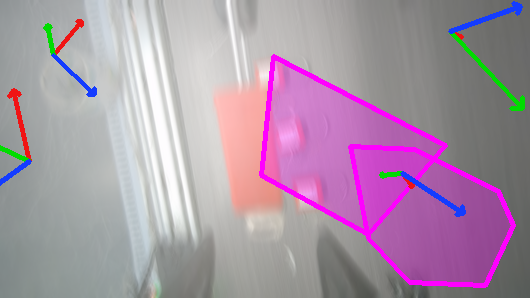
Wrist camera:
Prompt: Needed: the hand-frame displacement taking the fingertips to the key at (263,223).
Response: Left 0.1cm, up 1.8cm, back 0.6cm

